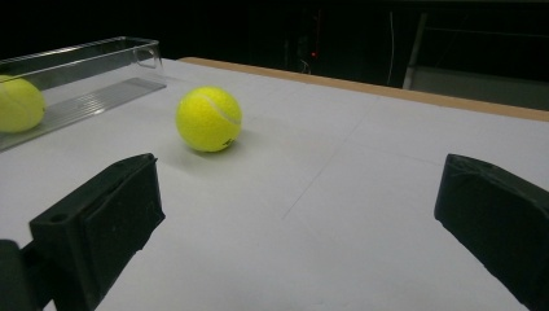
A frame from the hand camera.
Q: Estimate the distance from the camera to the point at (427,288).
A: 16.5 cm
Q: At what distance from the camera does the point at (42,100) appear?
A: 32.4 cm
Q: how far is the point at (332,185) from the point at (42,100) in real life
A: 34.1 cm
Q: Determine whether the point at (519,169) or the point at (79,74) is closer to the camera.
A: The point at (519,169)
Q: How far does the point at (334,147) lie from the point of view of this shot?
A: 29.9 cm
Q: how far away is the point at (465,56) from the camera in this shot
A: 144.2 cm
